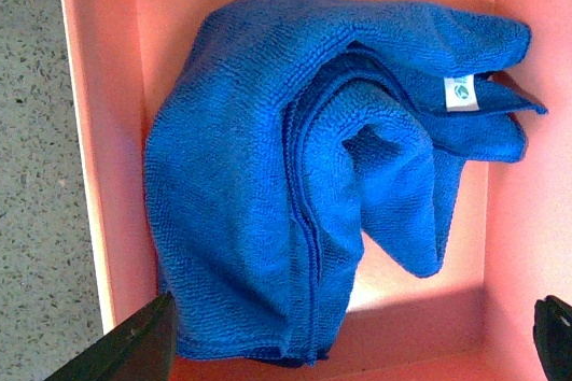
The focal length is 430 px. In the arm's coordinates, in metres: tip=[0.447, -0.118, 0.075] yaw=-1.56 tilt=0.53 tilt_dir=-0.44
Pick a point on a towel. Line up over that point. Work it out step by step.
Towel: pixel (315, 172)
Spot straight below the gripper: (271, 243)
Gap right in the picture ~ 0.017 m
Gap up in the picture ~ 0.034 m
Picture right, in the arm's axes = (cos(yaw), sin(yaw)) = (cos(-1.56), sin(-1.56)) = (0.011, -1.000)
Picture up, in the arm's axes = (-sin(yaw), cos(yaw)) = (1.000, 0.011)
Move = gap right * picture right + gap up * picture up = 0.017 * (0.011, -1.000) + 0.034 * (1.000, 0.011) = (0.034, -0.017) m
Goal = tip + move = (0.447, -0.118) + (0.034, -0.017) = (0.481, -0.135) m
Distance to move = sqrt(0.034**2 + (-0.017)**2) = 0.038 m
Lined up to begin with (within 0.02 m)? 0.038 >= 0.02, so no
